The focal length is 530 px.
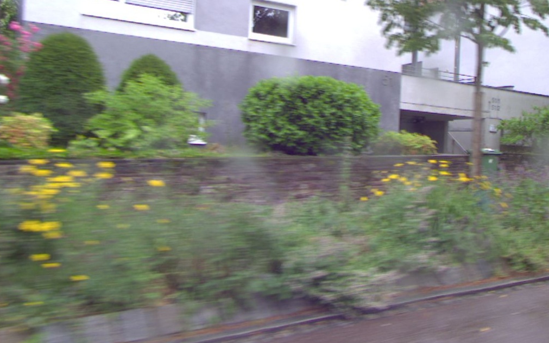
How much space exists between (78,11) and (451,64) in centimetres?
1777

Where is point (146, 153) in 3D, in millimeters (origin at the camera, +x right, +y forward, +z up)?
(-1995, 8458, 277)

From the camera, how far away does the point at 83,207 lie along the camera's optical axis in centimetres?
469

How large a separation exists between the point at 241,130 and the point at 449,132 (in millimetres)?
12756

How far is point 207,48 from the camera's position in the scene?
43.9 ft

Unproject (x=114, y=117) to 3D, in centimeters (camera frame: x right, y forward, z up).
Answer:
(-265, 902, 88)

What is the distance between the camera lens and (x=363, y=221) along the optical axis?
6.16 metres

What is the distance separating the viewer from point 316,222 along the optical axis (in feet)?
20.3

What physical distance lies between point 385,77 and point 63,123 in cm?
973

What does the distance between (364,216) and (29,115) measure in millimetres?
5432

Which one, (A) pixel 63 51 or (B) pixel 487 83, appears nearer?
(A) pixel 63 51

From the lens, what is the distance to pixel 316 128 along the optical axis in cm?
1036

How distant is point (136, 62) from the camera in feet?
36.2

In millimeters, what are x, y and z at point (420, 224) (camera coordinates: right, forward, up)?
(1416, 5178, -491)

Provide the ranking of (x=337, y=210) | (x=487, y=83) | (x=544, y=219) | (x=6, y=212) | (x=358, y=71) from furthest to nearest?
(x=487, y=83) > (x=358, y=71) > (x=544, y=219) > (x=337, y=210) > (x=6, y=212)

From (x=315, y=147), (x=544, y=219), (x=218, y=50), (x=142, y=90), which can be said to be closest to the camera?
(x=544, y=219)

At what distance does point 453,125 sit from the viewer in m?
21.3

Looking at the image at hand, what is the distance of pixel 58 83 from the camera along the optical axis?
357 inches

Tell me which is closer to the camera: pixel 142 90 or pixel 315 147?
pixel 142 90

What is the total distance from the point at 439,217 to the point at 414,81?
11.1 meters

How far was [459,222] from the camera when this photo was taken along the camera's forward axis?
228 inches

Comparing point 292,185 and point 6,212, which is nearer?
point 6,212

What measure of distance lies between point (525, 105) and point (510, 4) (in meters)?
13.0
